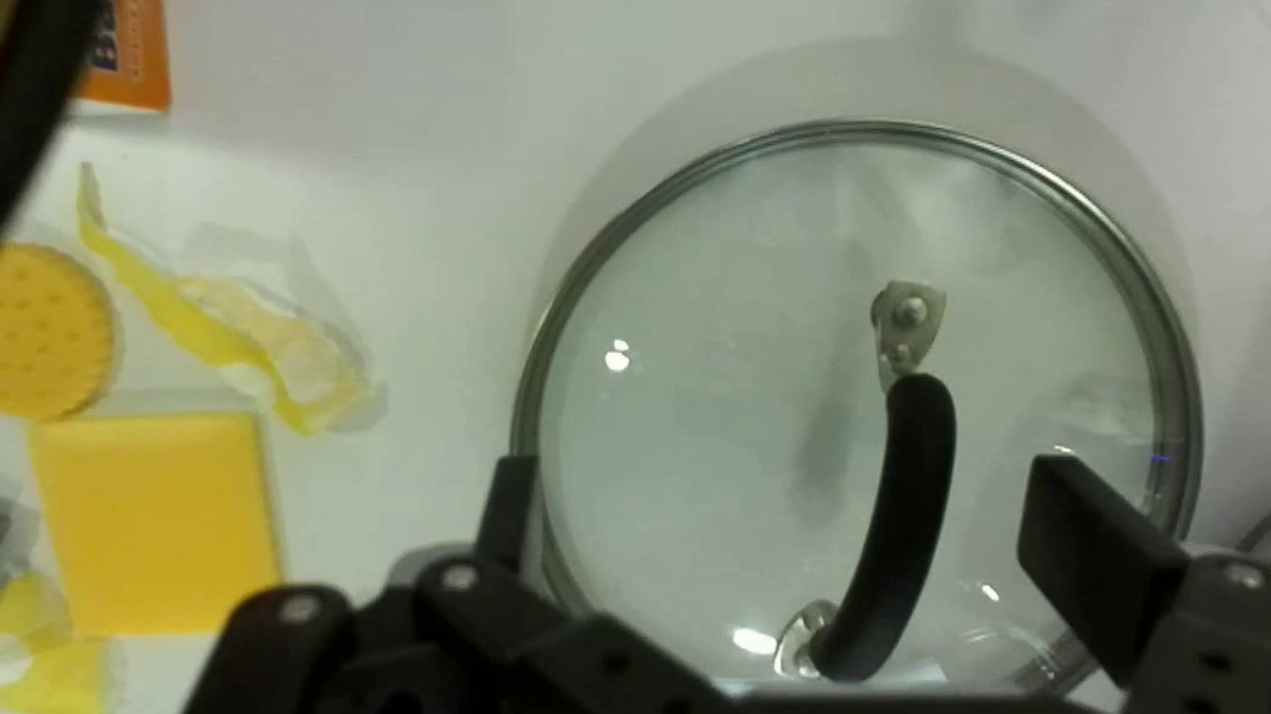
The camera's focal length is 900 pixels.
Prompt: In screen terms, is the yellow square block at (149, 480) up or down from the yellow disc?
Response: down

Prompt: Is the yellow square block at (149, 480) too wide for gripper fingers that max out at 130mm? (Y/N)
Response: N

Prompt: Would the yellow square block at (149, 480) need to be nudged right or left to be horizontally centred in the image?
Response: right

Prompt: Would moving the yellow disc left or right bring it to the horizontal centre of the image?
Response: right

